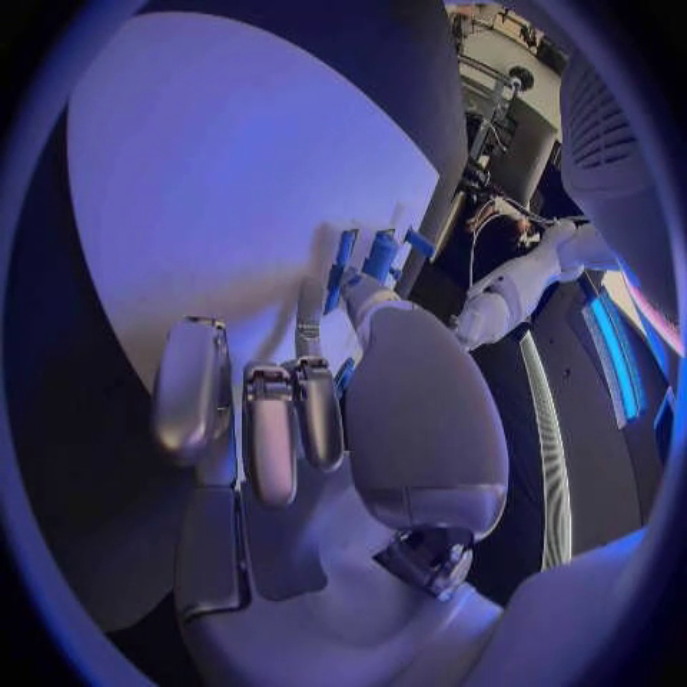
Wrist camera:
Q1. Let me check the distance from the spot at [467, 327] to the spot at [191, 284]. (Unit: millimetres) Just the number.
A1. 425

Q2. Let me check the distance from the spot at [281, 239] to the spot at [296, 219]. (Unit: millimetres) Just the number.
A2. 12

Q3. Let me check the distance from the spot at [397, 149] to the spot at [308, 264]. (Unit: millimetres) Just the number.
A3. 111

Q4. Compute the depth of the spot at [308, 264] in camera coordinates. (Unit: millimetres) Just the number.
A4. 118

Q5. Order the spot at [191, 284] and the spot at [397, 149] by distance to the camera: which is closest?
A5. spot at [191, 284]

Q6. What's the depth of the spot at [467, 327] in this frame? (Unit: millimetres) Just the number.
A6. 343

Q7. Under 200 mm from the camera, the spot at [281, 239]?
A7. yes

